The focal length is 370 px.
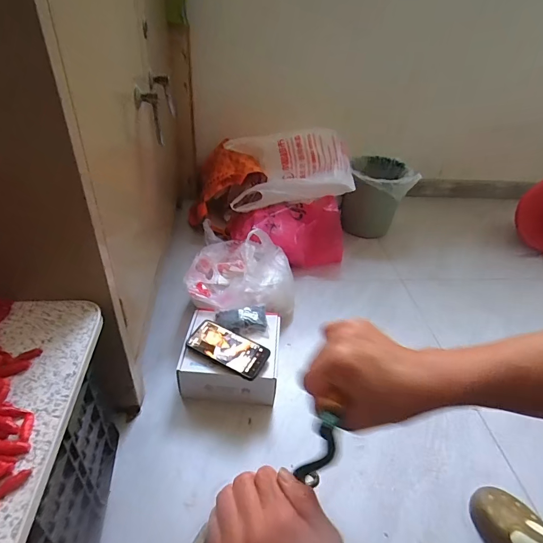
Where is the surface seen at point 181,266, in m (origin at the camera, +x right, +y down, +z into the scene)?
(-0.294, -0.015, 1.222)

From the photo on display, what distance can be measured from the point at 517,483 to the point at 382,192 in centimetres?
86.6

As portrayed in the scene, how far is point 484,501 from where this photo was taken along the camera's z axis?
2.110ft

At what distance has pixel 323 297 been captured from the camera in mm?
1063

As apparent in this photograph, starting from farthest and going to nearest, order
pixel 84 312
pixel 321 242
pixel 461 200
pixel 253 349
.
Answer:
1. pixel 461 200
2. pixel 321 242
3. pixel 253 349
4. pixel 84 312

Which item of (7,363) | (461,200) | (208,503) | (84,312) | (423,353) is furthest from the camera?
(461,200)

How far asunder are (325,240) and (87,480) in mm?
872

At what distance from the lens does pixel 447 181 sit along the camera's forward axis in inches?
69.64

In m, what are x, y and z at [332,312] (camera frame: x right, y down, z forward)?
(0.171, 0.114, 1.051)

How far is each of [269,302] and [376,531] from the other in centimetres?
49.4

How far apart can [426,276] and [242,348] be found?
0.738m

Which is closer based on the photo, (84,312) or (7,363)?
(7,363)

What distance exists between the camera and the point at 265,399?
0.784 m

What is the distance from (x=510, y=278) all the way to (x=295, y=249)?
72.5cm

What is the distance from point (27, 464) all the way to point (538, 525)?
2.459 ft

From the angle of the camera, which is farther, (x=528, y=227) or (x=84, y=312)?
(x=528, y=227)

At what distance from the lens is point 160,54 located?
1221mm

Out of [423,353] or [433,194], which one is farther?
[433,194]

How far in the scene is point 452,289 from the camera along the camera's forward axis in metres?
1.188

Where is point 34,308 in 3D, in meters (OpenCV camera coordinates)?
(-0.345, 0.053, 0.544)

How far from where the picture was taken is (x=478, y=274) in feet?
4.099

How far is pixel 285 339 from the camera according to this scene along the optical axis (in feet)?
3.143

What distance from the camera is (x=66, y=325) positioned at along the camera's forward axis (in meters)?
0.525
